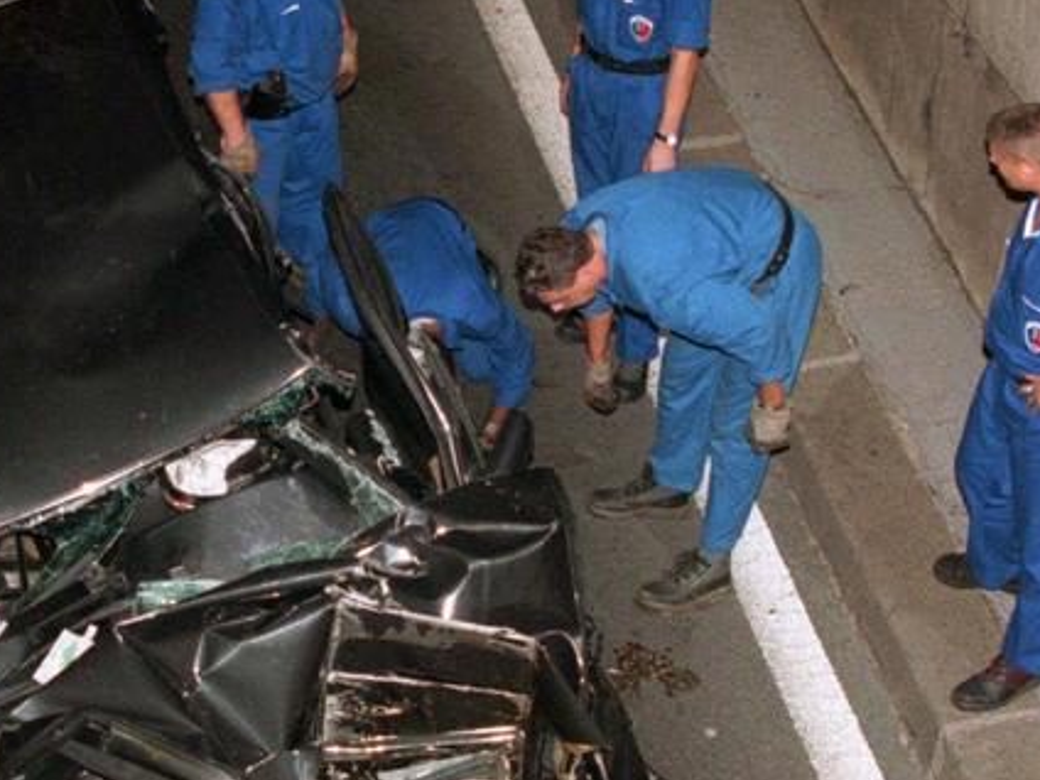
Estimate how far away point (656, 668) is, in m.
7.324
